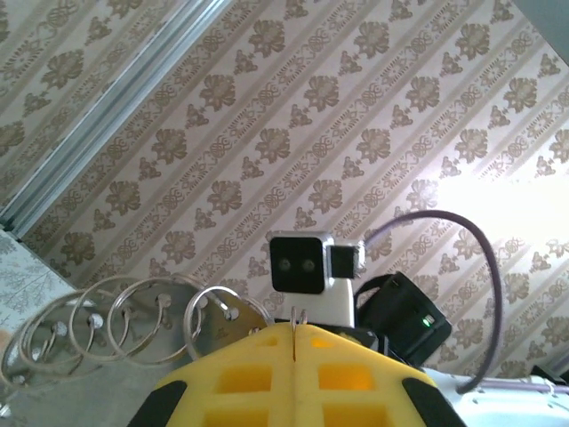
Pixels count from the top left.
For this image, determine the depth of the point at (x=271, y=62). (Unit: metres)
about 0.642m
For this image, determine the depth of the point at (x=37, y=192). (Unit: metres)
about 0.630m
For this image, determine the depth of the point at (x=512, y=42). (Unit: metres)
about 0.655m
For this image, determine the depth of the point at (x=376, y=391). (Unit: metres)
about 0.061m
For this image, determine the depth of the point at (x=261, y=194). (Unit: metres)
about 0.673m
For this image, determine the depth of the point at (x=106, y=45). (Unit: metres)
about 0.514m
